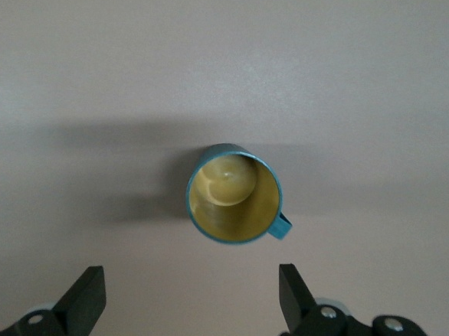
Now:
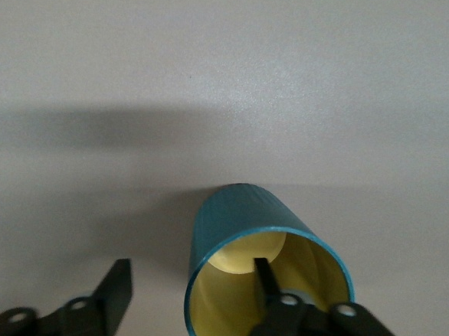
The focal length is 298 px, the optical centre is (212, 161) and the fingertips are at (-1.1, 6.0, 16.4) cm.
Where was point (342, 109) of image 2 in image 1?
[291, 92]
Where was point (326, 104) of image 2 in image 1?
[280, 88]
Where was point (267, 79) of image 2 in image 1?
[240, 73]
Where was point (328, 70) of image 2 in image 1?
[280, 66]
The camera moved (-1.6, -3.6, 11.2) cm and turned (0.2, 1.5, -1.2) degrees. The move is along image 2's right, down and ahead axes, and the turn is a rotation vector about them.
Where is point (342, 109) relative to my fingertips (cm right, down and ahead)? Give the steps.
In image 1: (291, 92)
Lens distortion: small
With the camera's turn undone = (291, 92) rotated by (-0.2, -1.5, 1.2) degrees = (284, 95)
Disparity in x = 284 - 342 = -58 px
Pixels from centre = 284 - 212 = 72 px
Depth = (focal length * move right - pixels from centre * move ahead) / disparity = (298 * (-1.6) - 72 * 11.2) / (-58) = (-476.8 - 806.4) / (-58) = -1283.2 / (-58) = 22.1 cm
Right of the camera = (x - centre x) * depth / focal length = (342 - 212) * 22.1 / 298 = 9.6 cm
Down from the camera = (y - centre y) * depth / focal length = (109 - 161) * 22.1 / 298 = -3.9 cm
Offset = (right, down, depth) - fingertips = (9.6, -3.9, 22.1) - (-1.1, 6.0, 16.4) = (10.7, -9.9, 5.7) cm
Between the fingers? no
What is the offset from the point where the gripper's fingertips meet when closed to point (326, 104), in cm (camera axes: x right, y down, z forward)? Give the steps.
In image 1: (280, 88)
Lens distortion: small
With the camera's turn undone = (280, 88) rotated by (-0.2, -1.5, 1.2) degrees = (273, 91)
Disparity in x = 273 - 326 = -53 px
Pixels from centre = 273 - 212 = 61 px
Depth = (focal length * move right - pixels from centre * move ahead) / disparity = (298 * (-1.6) - 61 * 11.2) / (-53) = (-476.8 - 683.2) / (-53) = -1160 / (-53) = 21.9 cm
Right of the camera = (x - centre x) * depth / focal length = (326 - 212) * 21.9 / 298 = 8.4 cm
Down from the camera = (y - centre y) * depth / focal length = (104 - 161) * 21.9 / 298 = -4.2 cm
Offset = (right, down, depth) - fingertips = (8.4, -4.2, 21.9) - (-1.1, 6.0, 16.4) = (9.5, -10.2, 5.5) cm
Between the fingers? no
